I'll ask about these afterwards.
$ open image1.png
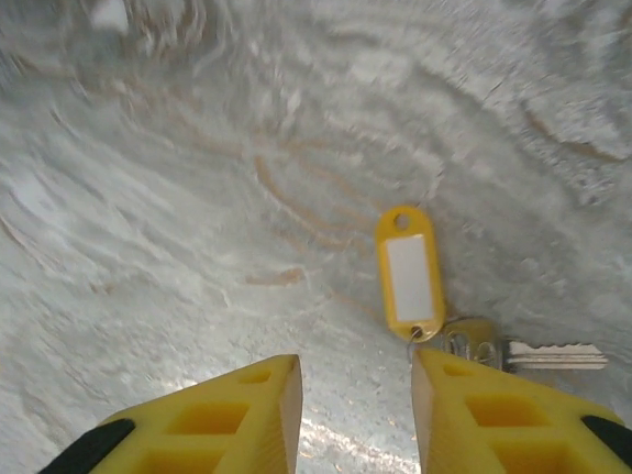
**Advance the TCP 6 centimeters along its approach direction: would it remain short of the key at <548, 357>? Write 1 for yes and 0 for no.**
0

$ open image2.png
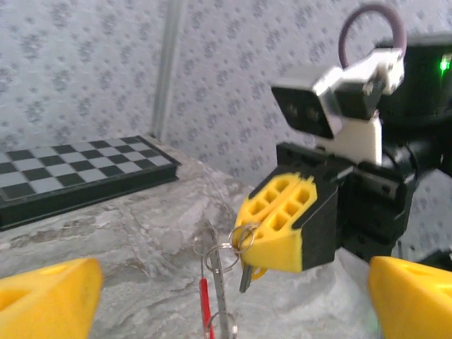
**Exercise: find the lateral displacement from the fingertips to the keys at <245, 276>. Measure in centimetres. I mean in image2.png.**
Right by 0.9 centimeters.

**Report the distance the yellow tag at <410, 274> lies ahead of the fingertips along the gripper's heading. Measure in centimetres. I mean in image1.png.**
Approx. 6.2 centimeters.

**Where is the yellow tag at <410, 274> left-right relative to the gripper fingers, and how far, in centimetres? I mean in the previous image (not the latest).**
Right by 2.0 centimeters.

